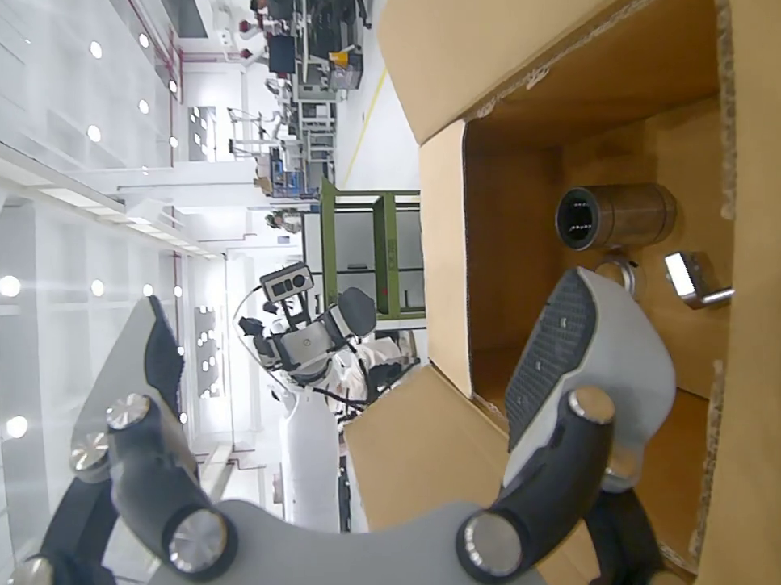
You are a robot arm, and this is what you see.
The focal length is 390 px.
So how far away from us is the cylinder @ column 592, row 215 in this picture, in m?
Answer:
0.273m
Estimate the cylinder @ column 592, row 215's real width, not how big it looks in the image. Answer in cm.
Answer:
4.6cm
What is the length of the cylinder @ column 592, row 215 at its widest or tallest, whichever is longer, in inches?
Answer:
3.4in
